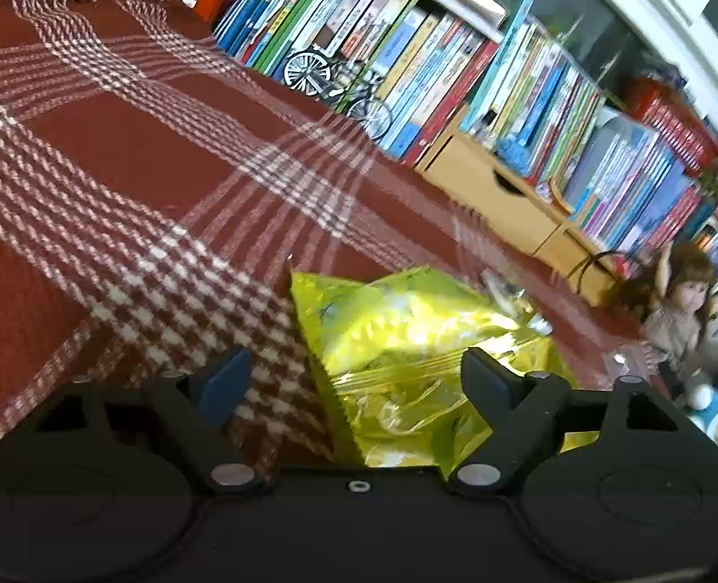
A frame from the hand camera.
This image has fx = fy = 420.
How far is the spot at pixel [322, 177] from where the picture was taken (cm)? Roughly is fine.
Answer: 34 cm
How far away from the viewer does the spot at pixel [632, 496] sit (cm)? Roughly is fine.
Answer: 5 cm
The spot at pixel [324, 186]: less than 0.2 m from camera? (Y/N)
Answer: N
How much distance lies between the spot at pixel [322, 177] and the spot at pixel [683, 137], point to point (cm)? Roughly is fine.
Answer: 69 cm
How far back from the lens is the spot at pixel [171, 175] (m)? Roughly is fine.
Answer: 0.21 m
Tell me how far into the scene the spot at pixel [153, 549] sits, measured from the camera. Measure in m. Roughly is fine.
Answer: 0.04 m
